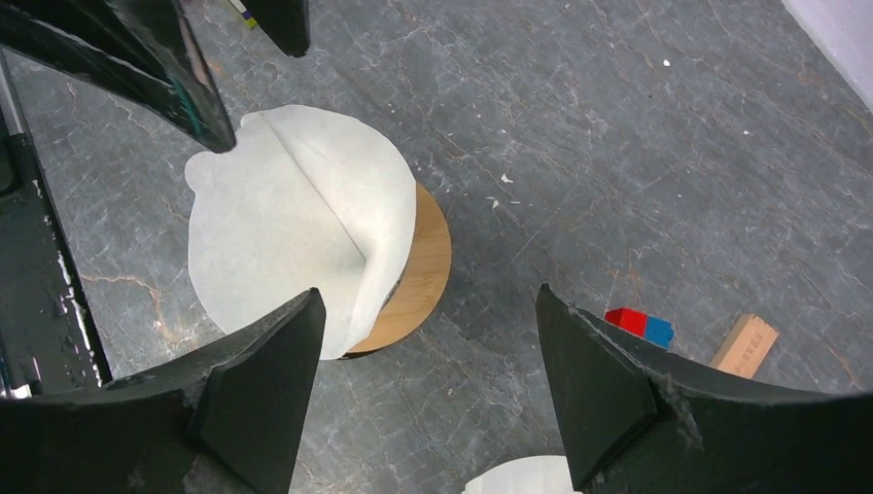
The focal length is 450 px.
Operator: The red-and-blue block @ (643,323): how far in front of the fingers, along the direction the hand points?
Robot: Close to 84 millimetres.
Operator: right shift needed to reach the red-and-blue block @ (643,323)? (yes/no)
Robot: yes
